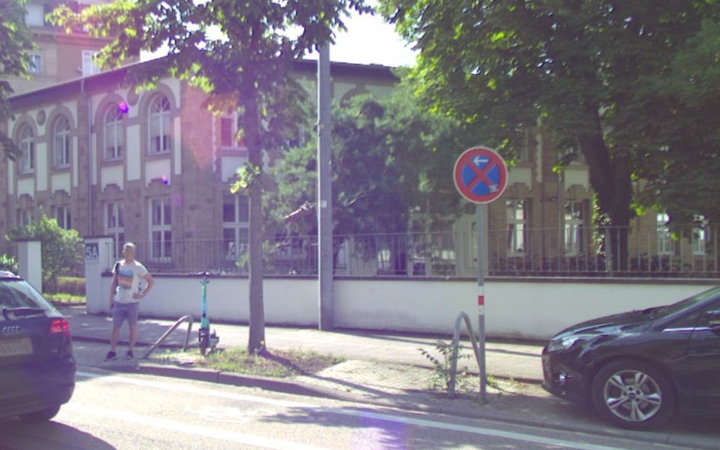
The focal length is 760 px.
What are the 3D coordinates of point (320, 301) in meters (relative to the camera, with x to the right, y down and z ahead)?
(-0.78, 1.42, 14.63)

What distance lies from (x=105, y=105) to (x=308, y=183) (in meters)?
11.6

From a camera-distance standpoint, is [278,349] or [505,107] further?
[505,107]

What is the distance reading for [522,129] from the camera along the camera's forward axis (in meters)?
20.6

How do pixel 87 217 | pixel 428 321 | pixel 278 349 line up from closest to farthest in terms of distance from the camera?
pixel 278 349
pixel 428 321
pixel 87 217

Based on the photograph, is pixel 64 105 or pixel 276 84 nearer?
pixel 276 84

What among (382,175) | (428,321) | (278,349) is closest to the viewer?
(278,349)

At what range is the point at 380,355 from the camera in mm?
11381

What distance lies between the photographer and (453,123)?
20.6 metres

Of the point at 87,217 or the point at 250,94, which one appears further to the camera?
the point at 87,217

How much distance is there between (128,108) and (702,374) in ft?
74.7

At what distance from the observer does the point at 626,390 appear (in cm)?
739

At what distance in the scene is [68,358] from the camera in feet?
18.7

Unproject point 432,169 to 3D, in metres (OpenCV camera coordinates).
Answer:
(1.72, -1.35, 19.79)

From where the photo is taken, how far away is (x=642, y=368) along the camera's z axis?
23.5ft

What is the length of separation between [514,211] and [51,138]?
19111 millimetres

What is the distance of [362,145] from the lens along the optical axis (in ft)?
66.9

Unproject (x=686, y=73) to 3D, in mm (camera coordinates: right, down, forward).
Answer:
(6691, -3076, 17872)

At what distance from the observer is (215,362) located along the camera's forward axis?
1013cm

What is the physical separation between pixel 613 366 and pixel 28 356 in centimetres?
506

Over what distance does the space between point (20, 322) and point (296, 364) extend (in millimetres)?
5016

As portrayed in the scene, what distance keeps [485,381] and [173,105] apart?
1833cm

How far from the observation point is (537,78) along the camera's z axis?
23758 mm
